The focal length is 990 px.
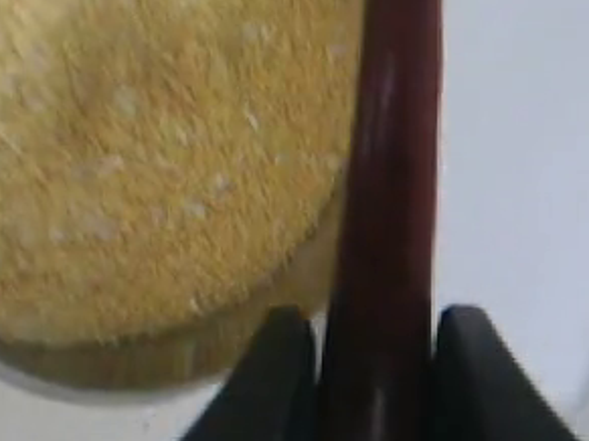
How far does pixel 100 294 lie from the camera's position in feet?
0.775

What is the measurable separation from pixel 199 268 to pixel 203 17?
62mm

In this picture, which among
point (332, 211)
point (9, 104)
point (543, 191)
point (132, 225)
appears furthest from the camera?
point (543, 191)

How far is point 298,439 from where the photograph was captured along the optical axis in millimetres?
92

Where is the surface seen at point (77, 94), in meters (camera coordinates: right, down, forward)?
(-0.049, -0.029, 0.231)

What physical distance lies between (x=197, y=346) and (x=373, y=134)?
0.483 ft

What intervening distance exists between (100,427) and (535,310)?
7.61 inches

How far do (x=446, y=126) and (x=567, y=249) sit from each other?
0.100 metres

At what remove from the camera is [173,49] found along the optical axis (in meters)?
0.240

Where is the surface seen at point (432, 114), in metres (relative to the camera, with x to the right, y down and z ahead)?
(0.015, -0.012, 0.111)

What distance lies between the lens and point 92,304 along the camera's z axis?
0.235m

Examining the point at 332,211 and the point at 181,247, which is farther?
the point at 332,211

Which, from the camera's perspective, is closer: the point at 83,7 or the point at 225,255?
the point at 83,7

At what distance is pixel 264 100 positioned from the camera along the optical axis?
0.832 ft

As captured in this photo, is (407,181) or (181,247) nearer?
(407,181)

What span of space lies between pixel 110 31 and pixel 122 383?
0.262ft

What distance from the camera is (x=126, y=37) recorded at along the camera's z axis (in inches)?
9.29

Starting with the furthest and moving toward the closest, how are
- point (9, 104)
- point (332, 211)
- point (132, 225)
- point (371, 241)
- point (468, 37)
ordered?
point (468, 37)
point (332, 211)
point (132, 225)
point (9, 104)
point (371, 241)

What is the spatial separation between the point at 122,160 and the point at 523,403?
157 mm

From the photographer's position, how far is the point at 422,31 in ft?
0.354

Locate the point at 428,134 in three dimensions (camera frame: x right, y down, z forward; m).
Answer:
(0.015, -0.010, 0.110)

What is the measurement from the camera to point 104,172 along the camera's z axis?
23.4cm

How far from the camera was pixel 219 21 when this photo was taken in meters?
0.244
